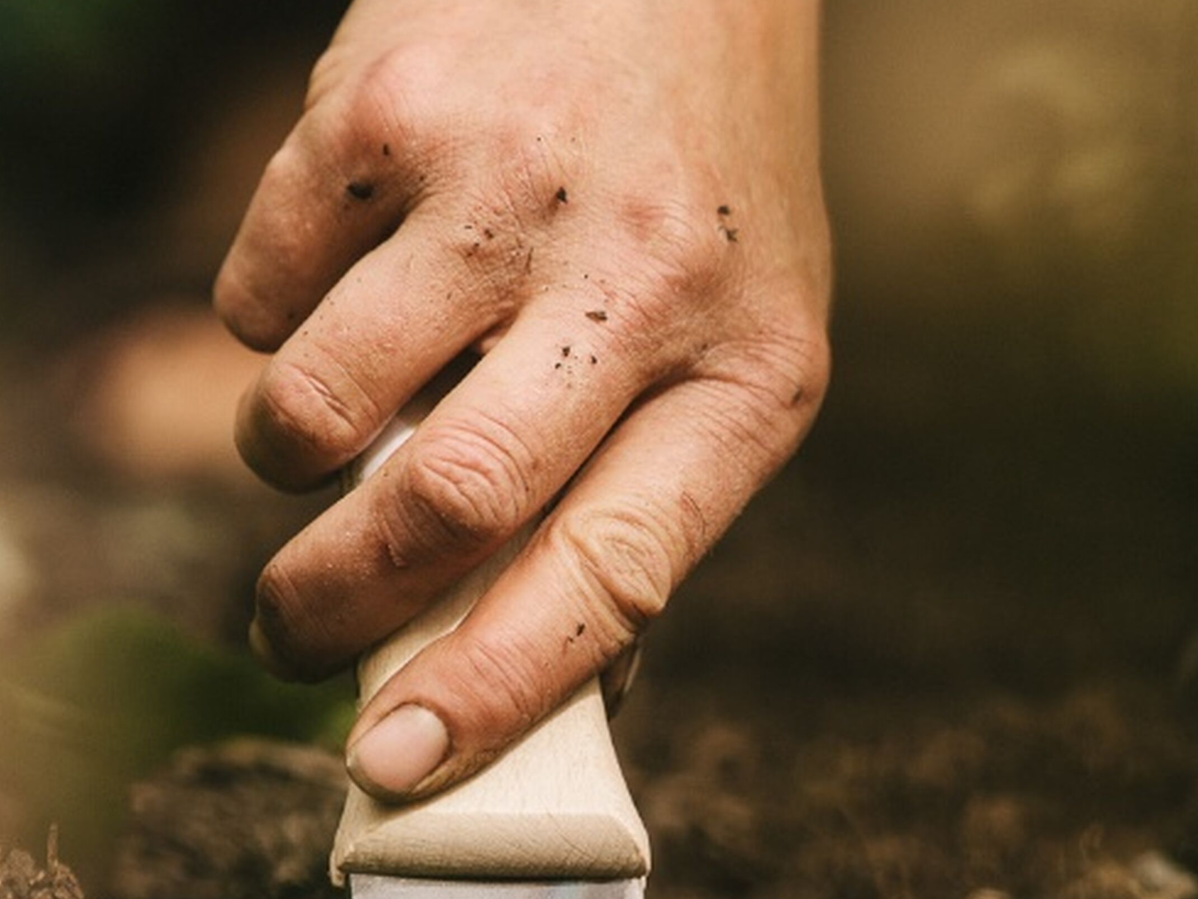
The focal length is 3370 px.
In this photo, does the wooden trowel handle lie less than 0.33 metres from the point the shot was taken from?
=> no
I wonder if pixel (79, 777) is further away from the camera than the garden tool.
=> yes
how far away is pixel (605, 26) from the camera in this shot
=> I'd say 0.607 metres.
From where this photo was taken, how far away is pixel (597, 108)?
=> Roughly 0.598 metres from the viewpoint.
